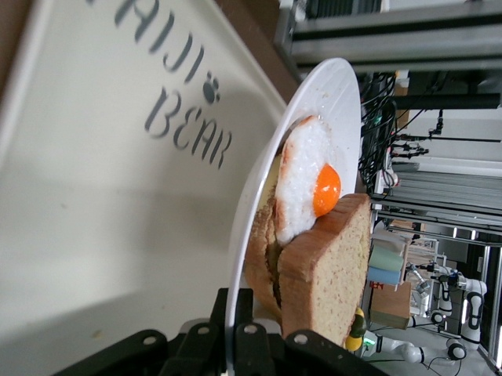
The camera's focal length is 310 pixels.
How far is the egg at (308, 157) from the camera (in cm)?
16.7
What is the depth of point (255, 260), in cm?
14.5
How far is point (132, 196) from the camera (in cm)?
15.3
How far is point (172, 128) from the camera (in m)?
0.17
